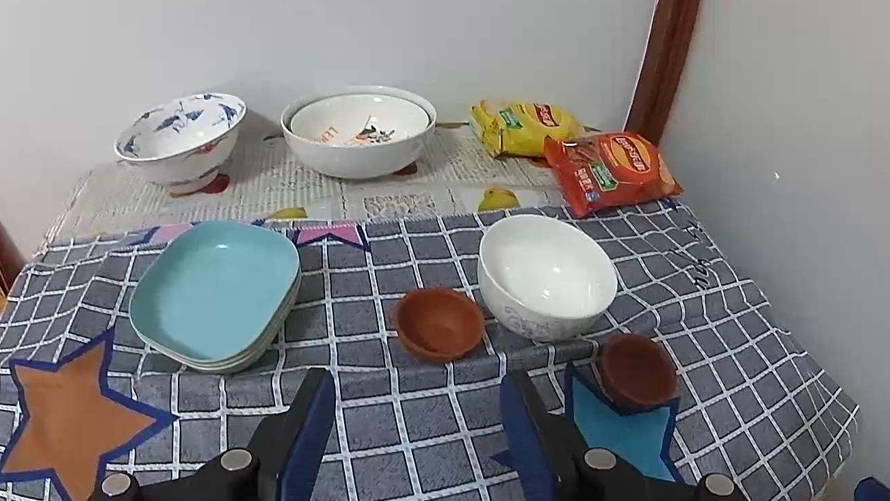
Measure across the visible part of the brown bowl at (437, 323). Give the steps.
Real size ≈ 7.0 cm
Edge pixels: (395, 326), (483, 326)
Size in pixels = 483 - 395 = 88 px
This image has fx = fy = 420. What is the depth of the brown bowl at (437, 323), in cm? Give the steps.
Distance from the camera = focal length * real size / size in pixels = 420 * 7.0 / 88 = 33.4 cm
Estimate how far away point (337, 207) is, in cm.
45.5
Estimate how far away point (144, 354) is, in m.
0.307
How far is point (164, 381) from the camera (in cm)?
27.5
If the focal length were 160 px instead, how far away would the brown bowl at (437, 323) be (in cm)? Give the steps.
Distance from the camera = focal length * real size / size in pixels = 160 * 7.0 / 88 = 12.7 cm
